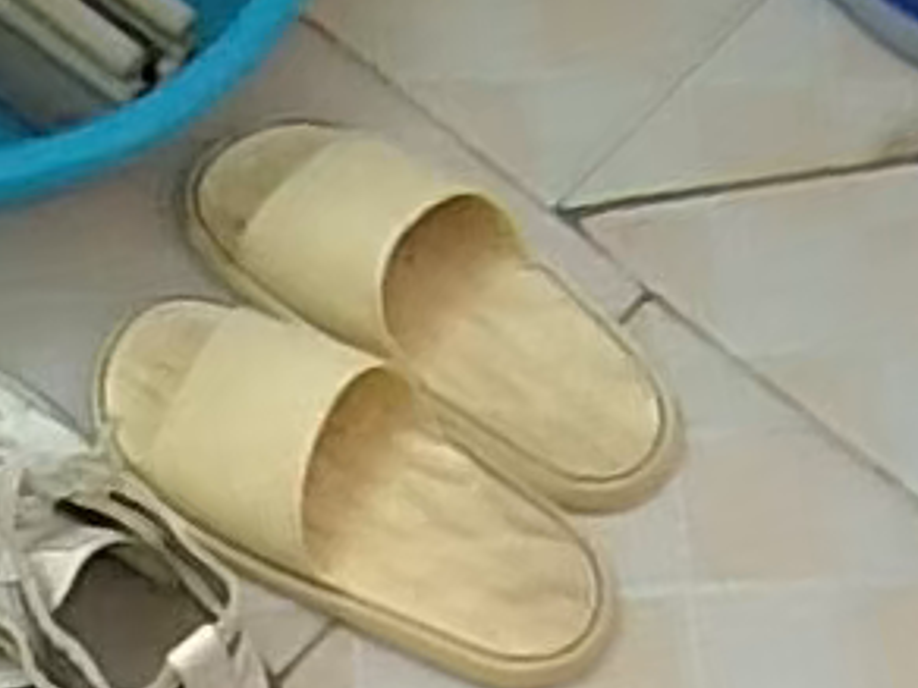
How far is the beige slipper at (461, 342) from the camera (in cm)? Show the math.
Edge pixels: (216, 150), (678, 458)
Real size across the line of sight: about 23.5 cm
Size in pixels = sqrt((678 - 216)^2 + (458 - 150)^2) = 555 px
Focal length: about 1890 px
Distance from the camera = focal length * real size / size in pixels = 1890 * 23.5 / 555 = 80.0 cm
